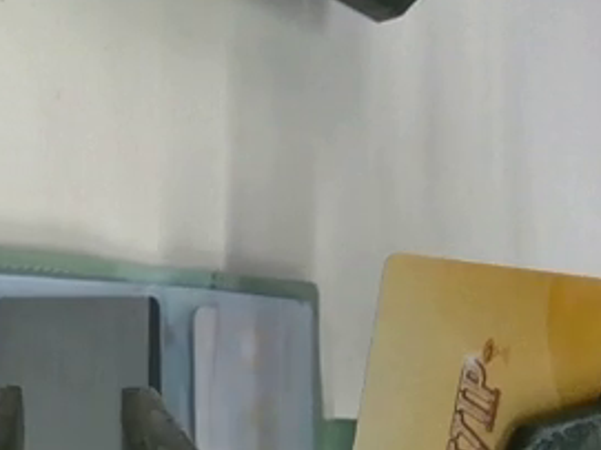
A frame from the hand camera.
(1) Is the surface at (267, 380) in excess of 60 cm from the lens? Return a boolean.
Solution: false
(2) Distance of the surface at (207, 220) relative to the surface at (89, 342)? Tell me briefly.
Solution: 6.9 cm or so.
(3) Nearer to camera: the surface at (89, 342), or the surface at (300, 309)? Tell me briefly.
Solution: It looks like the surface at (89, 342) is nearer.
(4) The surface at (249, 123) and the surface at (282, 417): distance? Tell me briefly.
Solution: About 8.6 cm apart.
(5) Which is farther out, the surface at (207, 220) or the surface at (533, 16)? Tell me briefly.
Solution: It's the surface at (533, 16).
